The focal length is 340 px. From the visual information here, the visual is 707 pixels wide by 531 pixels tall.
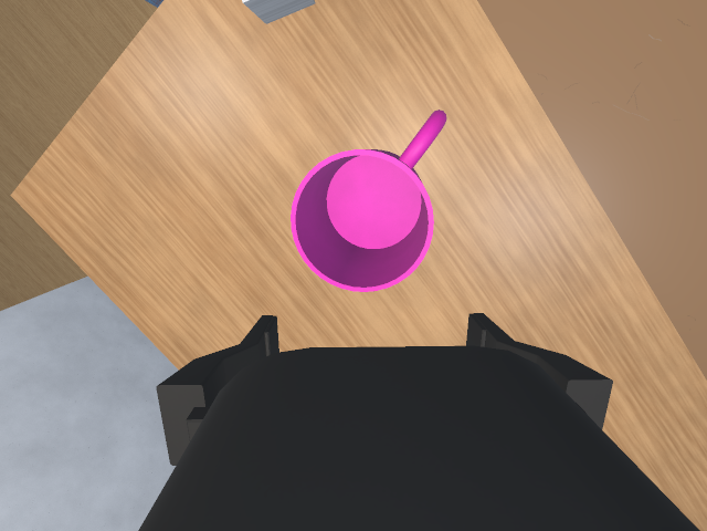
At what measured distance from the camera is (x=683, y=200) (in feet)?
0.83

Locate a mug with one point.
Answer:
[366, 215]

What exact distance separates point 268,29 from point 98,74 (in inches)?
49.13

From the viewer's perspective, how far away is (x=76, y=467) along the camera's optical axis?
1.403 feet

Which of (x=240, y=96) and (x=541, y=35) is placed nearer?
(x=541, y=35)

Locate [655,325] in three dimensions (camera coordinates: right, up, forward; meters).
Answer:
(0.249, -0.050, 0.283)

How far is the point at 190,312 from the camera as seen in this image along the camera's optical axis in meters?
0.34

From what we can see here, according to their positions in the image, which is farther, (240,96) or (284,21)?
(240,96)

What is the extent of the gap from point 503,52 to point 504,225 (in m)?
0.12

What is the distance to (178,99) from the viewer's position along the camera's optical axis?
27.9 cm

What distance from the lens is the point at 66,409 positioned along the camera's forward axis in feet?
1.49

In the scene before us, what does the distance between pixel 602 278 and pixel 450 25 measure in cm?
22.4

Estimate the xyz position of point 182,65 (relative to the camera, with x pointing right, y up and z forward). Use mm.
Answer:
(-134, 157, 270)

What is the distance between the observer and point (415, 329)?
0.31 meters

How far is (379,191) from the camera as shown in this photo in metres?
0.28

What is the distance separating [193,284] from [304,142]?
17.4cm

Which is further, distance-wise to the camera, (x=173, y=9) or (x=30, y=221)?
(x=30, y=221)

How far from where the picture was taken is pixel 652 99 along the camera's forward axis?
9.28 inches
